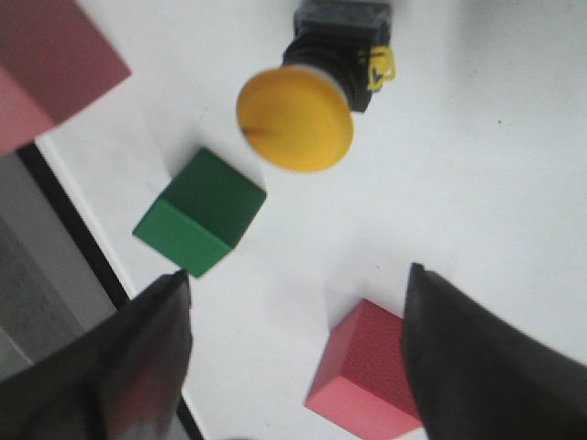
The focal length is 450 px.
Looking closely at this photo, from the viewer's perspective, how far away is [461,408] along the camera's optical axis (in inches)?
3.30

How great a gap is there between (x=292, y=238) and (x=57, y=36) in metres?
0.159

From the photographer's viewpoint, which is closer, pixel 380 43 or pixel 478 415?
pixel 478 415

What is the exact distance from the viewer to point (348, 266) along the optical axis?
0.275 meters

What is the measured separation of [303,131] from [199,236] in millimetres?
118

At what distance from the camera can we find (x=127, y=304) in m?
0.097

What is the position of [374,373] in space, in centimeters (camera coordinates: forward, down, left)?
(26.0, 9.8, -4.6)

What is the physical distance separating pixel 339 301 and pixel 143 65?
185 mm

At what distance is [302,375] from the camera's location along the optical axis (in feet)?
1.245

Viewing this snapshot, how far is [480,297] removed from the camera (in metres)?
0.254

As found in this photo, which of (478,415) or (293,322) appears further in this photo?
(293,322)

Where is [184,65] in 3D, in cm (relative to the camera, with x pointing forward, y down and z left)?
(22.1, -6.6, 5.3)

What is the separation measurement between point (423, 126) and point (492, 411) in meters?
0.147

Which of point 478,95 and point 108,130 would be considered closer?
point 478,95

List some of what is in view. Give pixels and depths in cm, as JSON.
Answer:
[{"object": "green cube", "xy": [200, 213], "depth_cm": 22.8}, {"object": "pink cube", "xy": [367, 371], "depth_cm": 25.9}]

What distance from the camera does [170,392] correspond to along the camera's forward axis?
0.102m

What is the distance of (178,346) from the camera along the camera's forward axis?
107mm

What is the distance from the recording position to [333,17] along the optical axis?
156 millimetres
